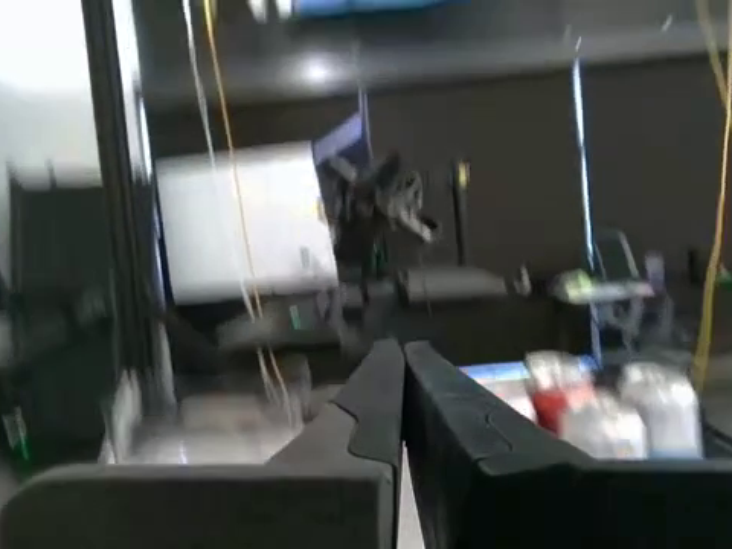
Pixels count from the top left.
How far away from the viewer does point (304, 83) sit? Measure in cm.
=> 334.3
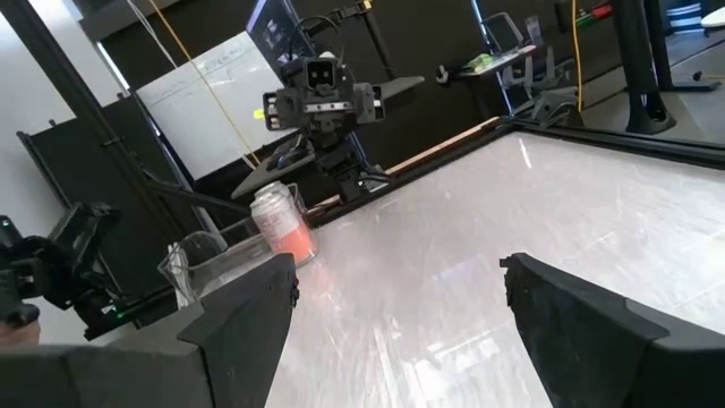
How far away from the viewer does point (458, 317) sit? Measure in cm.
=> 35.8
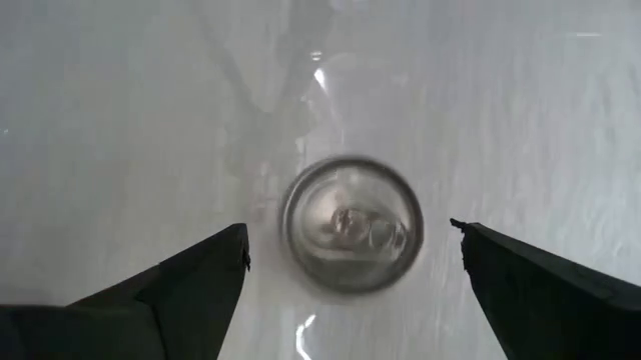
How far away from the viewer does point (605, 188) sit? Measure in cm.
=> 25.9
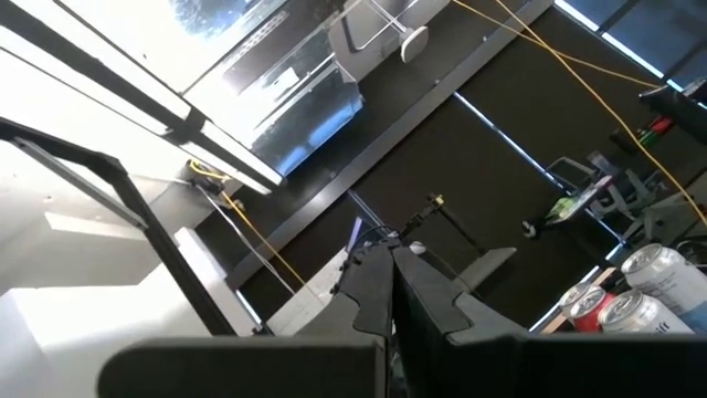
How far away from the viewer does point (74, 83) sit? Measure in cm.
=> 122.2
